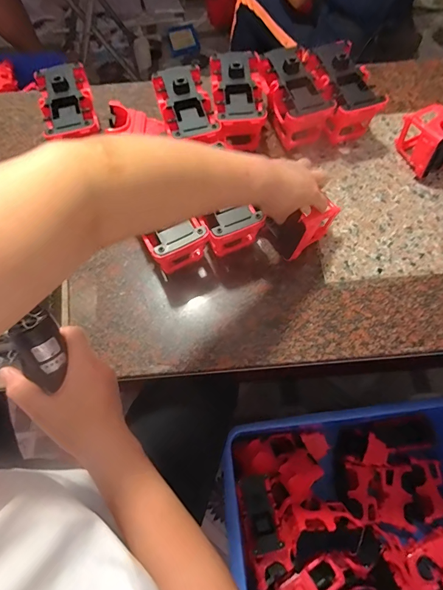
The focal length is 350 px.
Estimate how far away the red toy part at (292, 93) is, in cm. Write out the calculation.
Edge pixels: (283, 48), (310, 143)
Physical size ≈ 16.8 cm
Size in pixels = sqrt((310 - 283)^2 + (143 - 48)^2) = 99 px
Distance = focal length * physical size / size in pixels = 350 * 16.8 / 99 = 59.4 cm
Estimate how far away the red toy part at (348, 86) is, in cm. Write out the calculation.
Edge pixels: (338, 41), (359, 137)
Physical size ≈ 16.9 cm
Size in pixels = sqrt((359 - 338)^2 + (137 - 41)^2) = 98 px
Distance = focal length * physical size / size in pixels = 350 * 16.9 / 98 = 60.4 cm
